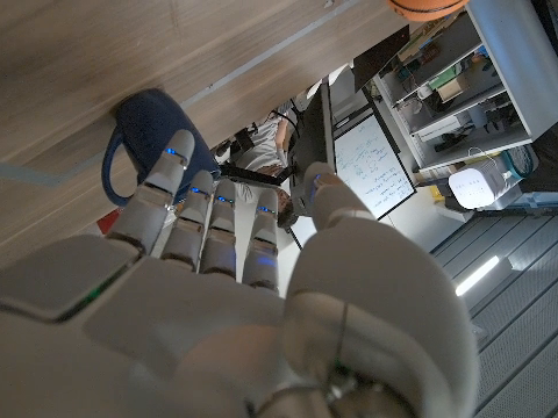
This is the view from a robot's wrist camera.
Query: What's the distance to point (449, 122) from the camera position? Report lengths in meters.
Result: 2.131 m
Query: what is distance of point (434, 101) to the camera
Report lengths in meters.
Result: 2.287 m
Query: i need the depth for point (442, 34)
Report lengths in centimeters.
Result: 208.5 cm
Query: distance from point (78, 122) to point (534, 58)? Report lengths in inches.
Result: 96.9 in
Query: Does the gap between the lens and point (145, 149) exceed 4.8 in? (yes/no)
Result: yes
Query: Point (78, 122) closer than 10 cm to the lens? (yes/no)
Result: no
